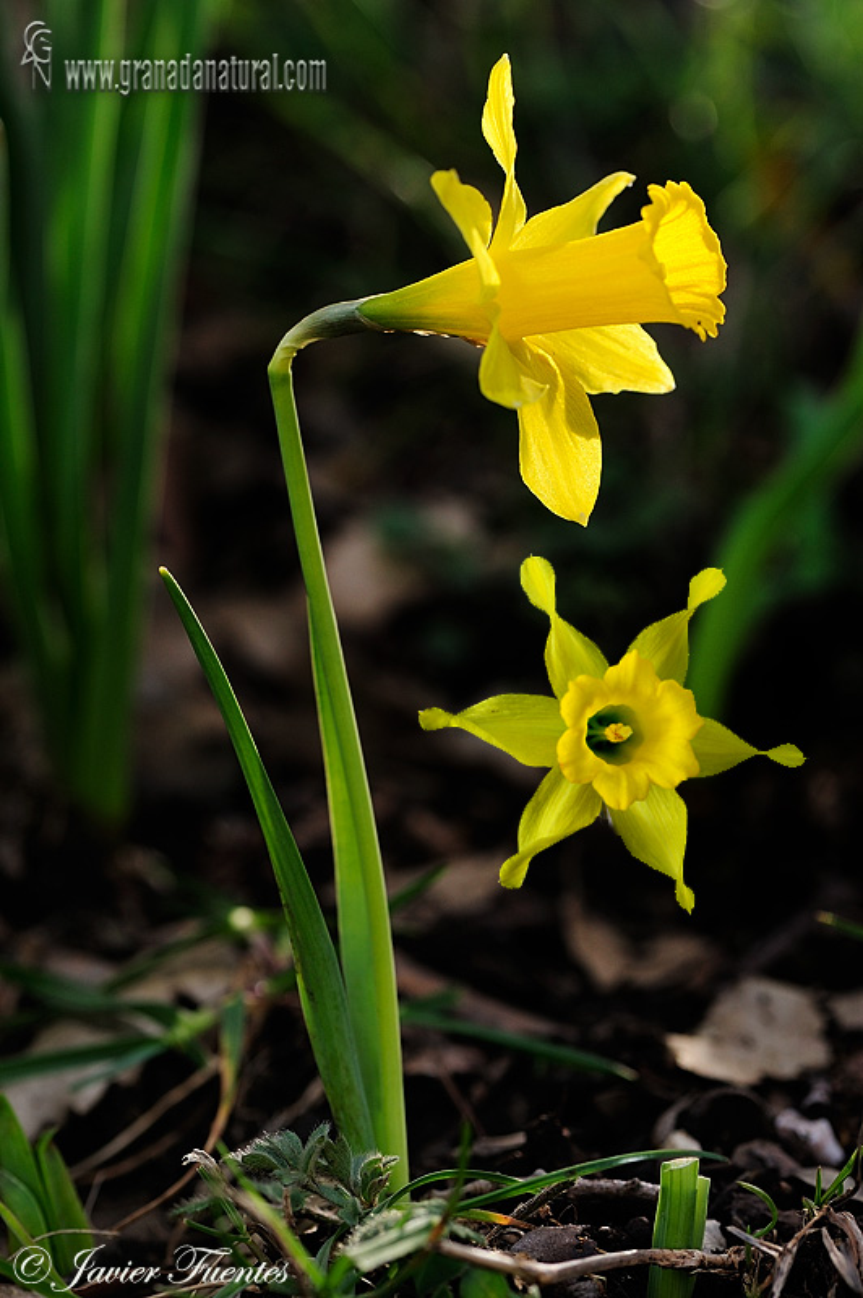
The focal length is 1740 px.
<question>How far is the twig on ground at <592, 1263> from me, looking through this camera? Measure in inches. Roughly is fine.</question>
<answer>8 in.</answer>
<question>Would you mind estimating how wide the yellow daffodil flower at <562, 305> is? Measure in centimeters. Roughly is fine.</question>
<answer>6 cm.</answer>
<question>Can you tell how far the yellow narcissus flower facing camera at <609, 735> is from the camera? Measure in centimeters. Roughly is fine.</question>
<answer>23 cm.</answer>
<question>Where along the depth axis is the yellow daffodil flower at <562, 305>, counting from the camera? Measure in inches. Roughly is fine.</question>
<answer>8 in.</answer>
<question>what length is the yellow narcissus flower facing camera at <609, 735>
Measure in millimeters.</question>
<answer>50 mm.</answer>
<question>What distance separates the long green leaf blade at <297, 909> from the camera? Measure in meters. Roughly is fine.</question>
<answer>0.23 m.</answer>
